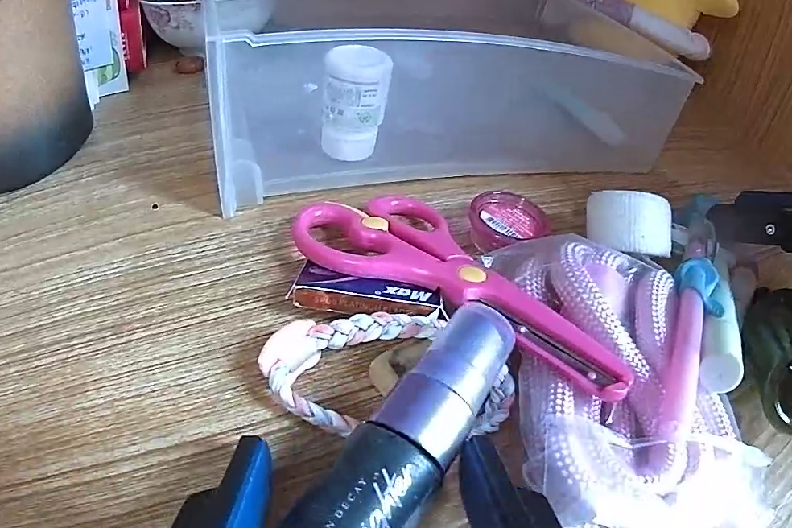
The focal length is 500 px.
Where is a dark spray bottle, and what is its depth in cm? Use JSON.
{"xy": [352, 521], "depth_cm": 9.8}
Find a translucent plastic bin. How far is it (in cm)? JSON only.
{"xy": [509, 78], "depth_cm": 18.4}
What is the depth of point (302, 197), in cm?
20.7
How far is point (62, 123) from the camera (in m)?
0.20
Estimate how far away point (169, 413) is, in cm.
13.8
